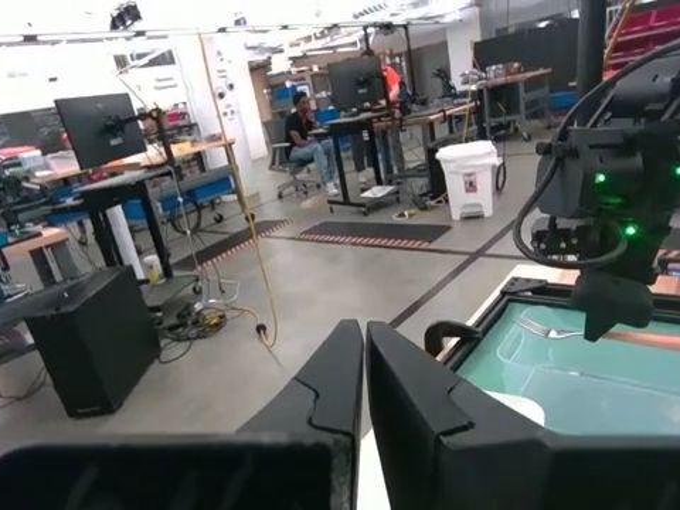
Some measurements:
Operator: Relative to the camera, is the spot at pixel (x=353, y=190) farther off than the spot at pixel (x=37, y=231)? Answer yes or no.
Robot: yes
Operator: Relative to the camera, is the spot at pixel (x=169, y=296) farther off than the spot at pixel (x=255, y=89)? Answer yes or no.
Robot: no
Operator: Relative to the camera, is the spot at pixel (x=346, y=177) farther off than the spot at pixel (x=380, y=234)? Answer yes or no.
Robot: yes
